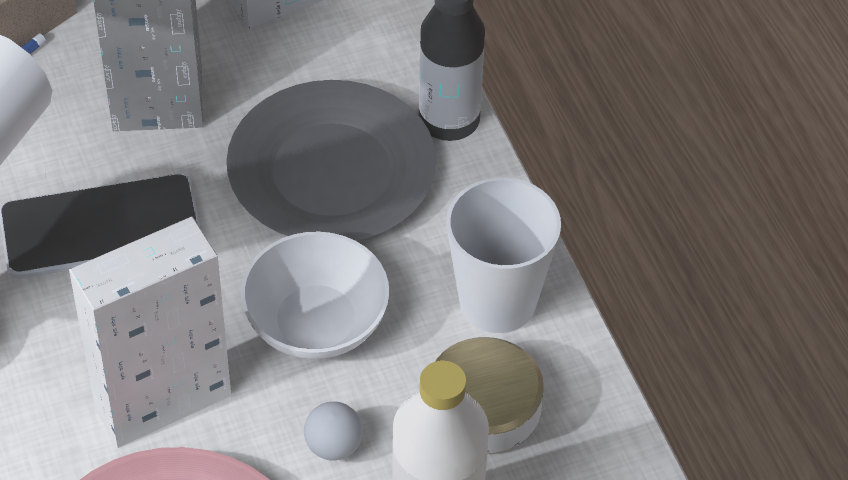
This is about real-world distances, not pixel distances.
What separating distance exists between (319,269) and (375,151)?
0.131m

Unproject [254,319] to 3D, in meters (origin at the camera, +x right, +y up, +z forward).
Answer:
(-0.127, -0.060, 1.697)

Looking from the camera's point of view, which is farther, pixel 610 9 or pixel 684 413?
pixel 610 9

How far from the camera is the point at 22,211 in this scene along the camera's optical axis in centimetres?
177.3

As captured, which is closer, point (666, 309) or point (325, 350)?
point (325, 350)

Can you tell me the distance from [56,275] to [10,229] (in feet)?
0.179

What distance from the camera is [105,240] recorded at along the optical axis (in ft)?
5.767

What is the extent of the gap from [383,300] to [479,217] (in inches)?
3.77

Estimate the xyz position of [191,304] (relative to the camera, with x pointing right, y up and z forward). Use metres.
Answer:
(-0.161, -0.045, 1.568)

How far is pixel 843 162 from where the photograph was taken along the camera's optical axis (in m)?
2.954

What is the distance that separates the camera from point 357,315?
172.2 cm

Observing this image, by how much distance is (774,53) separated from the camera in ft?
10.057

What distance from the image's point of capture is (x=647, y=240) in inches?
113.08

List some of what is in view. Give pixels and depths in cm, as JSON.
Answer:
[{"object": "plate", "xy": [331, 160], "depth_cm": 181.5}, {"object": "phone", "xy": [89, 222], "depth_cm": 176.8}]

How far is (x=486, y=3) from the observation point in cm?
311.2

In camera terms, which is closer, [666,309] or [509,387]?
[509,387]

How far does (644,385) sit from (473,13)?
1.082 metres

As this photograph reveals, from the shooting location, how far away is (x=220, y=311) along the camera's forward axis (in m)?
1.593
